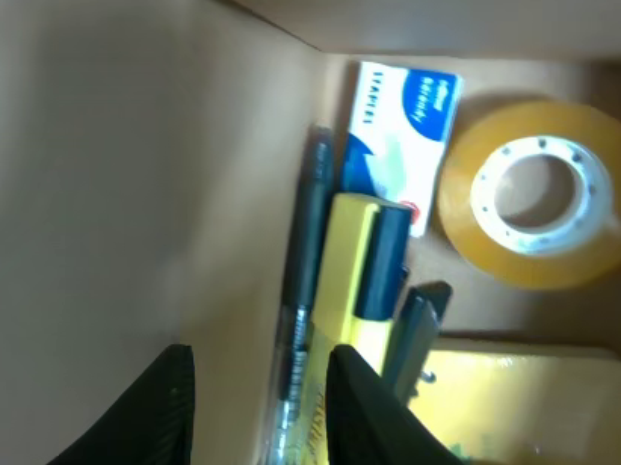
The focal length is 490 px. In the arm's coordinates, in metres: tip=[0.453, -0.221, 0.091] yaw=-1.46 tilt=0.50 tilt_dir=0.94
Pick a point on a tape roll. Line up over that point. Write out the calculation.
Tape roll: at (552, 255)
Spot straight below the gripper: (320, 291)
Gap right in the picture ≈ 0.064 m
Gap up in the picture ≈ 0.011 m
Picture right, in the arm's axes = (cos(yaw), sin(yaw)) = (cos(-1.46), sin(-1.46)) = (0.111, -0.994)
Picture up, in the arm's axes = (-sin(yaw), cos(yaw)) = (0.994, 0.111)
Move = gap right × picture right + gap up × picture up = 0.064 × (0.111, -0.994) + 0.011 × (0.994, 0.111) = (0.018, -0.062) m
Target = tip + move = (0.453, -0.221) + (0.018, -0.062) = (0.471, -0.283) m
Distance to move = √(0.018² + (-0.062)²) = 0.065 m
Lined up to begin with (within 0.02 m)? 0.065 ≥ 0.02, so no
